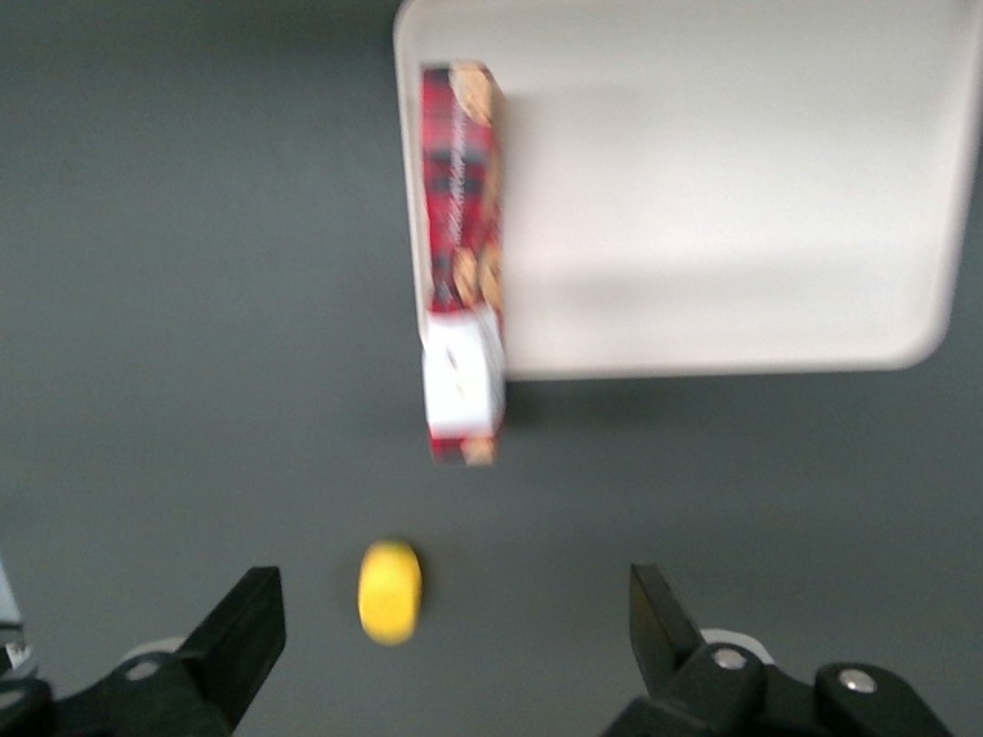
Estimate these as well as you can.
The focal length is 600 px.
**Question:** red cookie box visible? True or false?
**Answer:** true

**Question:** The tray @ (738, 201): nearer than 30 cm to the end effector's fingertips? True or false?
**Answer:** false

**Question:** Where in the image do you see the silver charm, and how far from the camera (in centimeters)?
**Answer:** can't see any silver charm

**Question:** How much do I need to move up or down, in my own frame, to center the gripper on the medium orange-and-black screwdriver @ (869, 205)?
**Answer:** not in this picture

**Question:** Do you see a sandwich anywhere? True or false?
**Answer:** false

